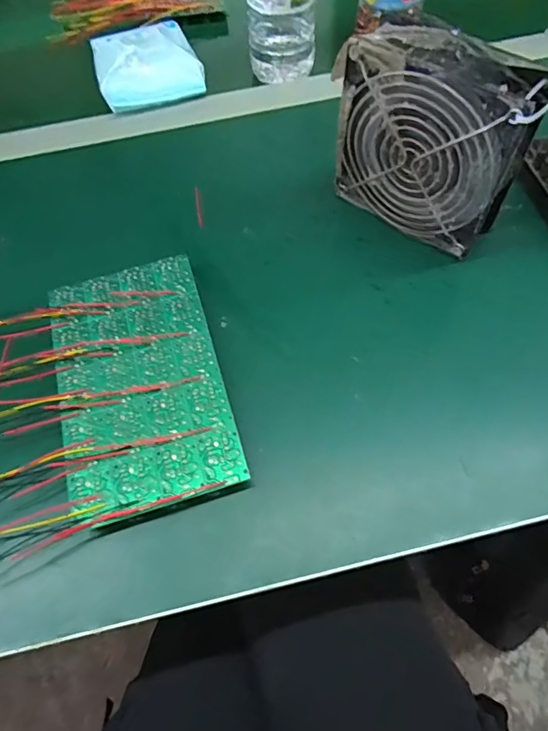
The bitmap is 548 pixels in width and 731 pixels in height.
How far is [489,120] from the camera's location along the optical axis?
0.270m

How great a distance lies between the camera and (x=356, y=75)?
0.306 m

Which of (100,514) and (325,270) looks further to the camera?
(325,270)

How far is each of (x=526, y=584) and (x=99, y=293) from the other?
837 millimetres

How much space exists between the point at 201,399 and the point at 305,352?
114 mm

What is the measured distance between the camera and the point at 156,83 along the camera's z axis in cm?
45.4

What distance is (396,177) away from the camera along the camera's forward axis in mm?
337

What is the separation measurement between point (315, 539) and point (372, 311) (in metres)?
0.211

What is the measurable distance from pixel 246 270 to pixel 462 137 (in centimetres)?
16.6

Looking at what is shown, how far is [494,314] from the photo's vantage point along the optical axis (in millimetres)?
360

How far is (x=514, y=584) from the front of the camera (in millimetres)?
819

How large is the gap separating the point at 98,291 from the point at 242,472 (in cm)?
16.9

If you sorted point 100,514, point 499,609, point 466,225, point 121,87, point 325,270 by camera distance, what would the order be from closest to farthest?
1. point 100,514
2. point 466,225
3. point 325,270
4. point 121,87
5. point 499,609

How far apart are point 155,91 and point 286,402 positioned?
321mm

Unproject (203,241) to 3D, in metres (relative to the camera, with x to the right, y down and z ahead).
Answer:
(-0.055, -0.096, 0.372)

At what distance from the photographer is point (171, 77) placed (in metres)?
0.453

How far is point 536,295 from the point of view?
1.138ft

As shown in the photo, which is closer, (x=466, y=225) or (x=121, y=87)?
(x=466, y=225)

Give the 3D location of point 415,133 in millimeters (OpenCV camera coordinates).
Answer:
(90, -148, 305)

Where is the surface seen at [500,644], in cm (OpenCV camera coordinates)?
(39.2, 48.3, 83.1)

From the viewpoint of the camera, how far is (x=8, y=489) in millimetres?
283

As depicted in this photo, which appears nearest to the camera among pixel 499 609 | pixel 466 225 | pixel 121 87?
pixel 466 225

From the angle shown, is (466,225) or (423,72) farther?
(466,225)
